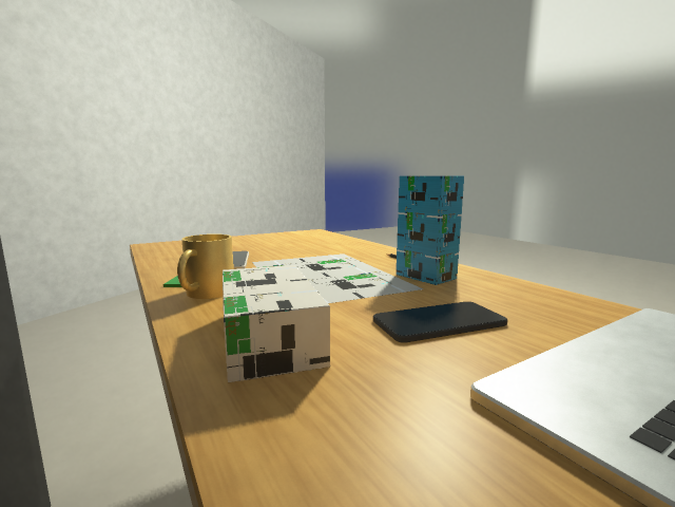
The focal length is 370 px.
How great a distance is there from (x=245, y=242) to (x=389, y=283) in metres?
0.516

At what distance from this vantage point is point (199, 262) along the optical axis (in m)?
0.518

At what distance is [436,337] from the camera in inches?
15.80

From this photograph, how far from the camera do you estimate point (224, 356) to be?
360 mm

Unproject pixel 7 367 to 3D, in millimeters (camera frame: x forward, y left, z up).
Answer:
(775, 698, -240)

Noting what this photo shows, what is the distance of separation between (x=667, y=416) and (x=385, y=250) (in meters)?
0.649

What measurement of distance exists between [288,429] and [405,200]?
45.1 centimetres

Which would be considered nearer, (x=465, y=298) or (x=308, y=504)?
(x=308, y=504)

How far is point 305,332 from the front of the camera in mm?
325

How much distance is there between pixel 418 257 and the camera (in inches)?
24.33

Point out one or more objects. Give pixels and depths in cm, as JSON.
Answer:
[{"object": "box", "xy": [429, 227], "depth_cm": 59.2}, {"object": "phone", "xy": [438, 321], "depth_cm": 42.6}]

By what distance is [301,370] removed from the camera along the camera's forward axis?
1.086 ft

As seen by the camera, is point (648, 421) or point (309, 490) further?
point (648, 421)

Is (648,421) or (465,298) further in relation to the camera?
(465,298)

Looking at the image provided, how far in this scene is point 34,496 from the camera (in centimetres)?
84.6

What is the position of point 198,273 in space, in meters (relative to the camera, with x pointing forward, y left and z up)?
(0.521, 0.198, -0.028)

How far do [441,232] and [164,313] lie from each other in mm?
420

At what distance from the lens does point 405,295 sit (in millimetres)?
548
